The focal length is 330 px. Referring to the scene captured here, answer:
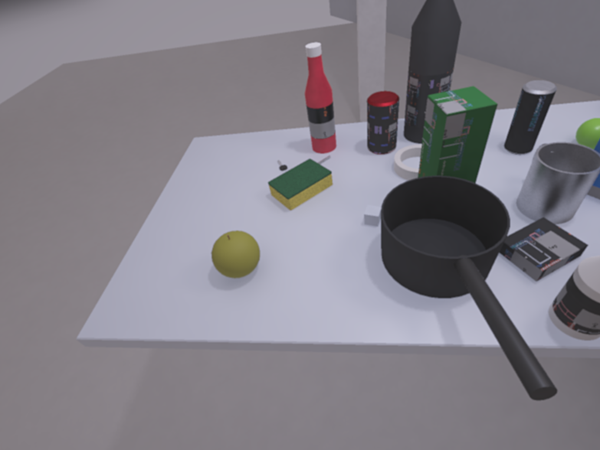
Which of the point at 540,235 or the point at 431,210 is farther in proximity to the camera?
the point at 431,210

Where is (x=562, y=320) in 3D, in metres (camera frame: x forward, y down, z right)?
(0.418, 0.119, 0.330)

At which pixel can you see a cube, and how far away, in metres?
(372, 215), 0.588 metres

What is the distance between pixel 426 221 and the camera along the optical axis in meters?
0.588

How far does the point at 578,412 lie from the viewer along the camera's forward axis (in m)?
1.052

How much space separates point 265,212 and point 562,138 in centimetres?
64.2

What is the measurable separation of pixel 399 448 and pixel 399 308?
2.742 ft

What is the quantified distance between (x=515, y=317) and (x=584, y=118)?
1.897ft

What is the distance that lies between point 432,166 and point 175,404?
4.102 feet

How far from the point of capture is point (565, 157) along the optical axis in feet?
1.785

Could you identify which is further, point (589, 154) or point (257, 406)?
point (257, 406)

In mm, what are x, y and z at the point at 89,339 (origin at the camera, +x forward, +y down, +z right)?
(526, 181, -332)

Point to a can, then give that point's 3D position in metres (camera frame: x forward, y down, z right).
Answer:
[529, 116], at (0.624, -0.204, 0.432)

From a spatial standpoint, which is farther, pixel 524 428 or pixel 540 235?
pixel 524 428

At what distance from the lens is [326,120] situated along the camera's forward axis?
73.6 cm

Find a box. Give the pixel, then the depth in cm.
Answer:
(542, 248), 48.7 cm

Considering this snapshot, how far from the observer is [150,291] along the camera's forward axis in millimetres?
575

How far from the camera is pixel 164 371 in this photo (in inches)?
53.14

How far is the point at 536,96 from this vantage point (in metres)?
0.598

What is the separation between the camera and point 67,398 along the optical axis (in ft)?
4.367
